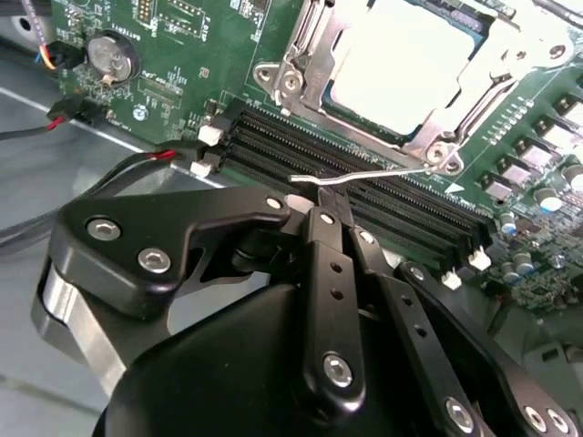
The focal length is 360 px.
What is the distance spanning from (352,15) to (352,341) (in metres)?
0.110

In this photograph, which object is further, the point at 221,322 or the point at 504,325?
the point at 504,325

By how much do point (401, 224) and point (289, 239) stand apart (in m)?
0.097

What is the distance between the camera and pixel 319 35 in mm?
133

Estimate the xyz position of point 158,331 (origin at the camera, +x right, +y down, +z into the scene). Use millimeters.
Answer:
(-26, 23, 70)

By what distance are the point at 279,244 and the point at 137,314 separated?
51 millimetres

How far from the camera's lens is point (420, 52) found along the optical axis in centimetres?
12.8

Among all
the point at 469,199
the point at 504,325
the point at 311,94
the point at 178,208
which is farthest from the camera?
the point at 504,325

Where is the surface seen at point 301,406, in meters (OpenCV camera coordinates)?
(0.002, 0.033, 0.062)

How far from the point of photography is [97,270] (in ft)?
0.219

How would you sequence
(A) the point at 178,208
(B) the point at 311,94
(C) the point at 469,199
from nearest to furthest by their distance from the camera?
(A) the point at 178,208 → (B) the point at 311,94 → (C) the point at 469,199

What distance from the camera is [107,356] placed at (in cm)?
6.4

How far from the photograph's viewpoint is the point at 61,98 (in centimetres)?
18.9

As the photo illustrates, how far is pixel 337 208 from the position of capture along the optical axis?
0.140 m

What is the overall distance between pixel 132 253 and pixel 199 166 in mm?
106

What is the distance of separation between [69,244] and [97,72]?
5.11 inches

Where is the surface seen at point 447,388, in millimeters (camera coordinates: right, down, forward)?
(31, 34, 71)

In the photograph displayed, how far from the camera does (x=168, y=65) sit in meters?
0.161

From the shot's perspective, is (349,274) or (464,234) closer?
(349,274)

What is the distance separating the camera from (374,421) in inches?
2.59

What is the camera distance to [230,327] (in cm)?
7.1

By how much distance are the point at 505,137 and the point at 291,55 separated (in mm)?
95

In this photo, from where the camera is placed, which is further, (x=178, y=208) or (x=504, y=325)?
(x=504, y=325)
